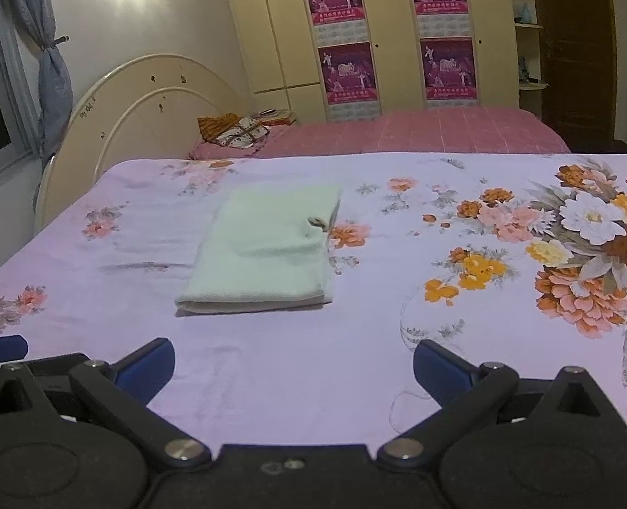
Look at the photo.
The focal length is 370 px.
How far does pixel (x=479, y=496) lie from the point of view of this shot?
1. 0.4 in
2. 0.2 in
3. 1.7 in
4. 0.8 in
3
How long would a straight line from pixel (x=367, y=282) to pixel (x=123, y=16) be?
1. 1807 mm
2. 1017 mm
1
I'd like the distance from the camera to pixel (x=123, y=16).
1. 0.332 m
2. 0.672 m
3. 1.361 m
3
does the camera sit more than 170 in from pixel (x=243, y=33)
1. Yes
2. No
2
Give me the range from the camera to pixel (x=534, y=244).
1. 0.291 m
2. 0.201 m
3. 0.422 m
3
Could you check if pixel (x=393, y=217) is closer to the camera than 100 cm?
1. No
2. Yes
2
